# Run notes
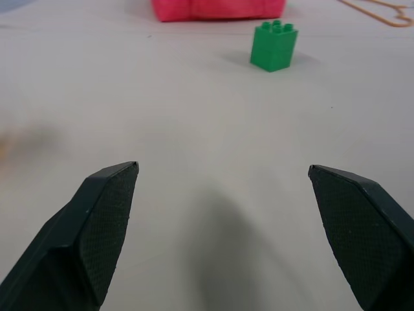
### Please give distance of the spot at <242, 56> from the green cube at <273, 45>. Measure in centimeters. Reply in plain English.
That's roughly 4.1 centimeters.

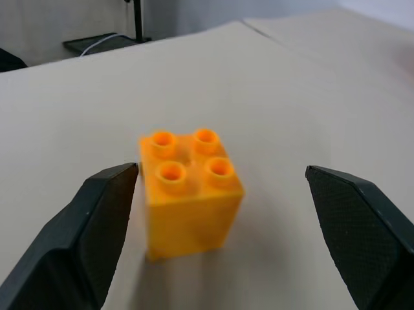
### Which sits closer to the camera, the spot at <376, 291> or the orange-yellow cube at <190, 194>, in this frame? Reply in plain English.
The spot at <376, 291> is closest.

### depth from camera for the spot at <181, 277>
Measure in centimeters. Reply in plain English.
Close to 10.0 centimeters.

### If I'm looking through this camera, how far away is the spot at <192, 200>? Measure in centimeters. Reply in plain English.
It's about 8.4 centimeters away.

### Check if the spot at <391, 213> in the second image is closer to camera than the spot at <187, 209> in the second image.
Yes.

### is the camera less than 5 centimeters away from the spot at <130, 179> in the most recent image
No.

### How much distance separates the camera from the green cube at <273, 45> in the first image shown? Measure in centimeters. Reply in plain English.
The camera is 23.7 centimeters from the green cube at <273, 45> in the first image shown.

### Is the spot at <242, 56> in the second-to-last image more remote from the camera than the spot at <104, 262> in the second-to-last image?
Yes.

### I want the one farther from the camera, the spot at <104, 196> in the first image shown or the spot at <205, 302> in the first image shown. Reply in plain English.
The spot at <205, 302> in the first image shown sits farther back.

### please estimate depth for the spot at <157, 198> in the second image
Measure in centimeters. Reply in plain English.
Estimated at 8.3 centimeters.

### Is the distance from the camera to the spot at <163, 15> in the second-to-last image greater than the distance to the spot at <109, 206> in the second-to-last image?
Yes.

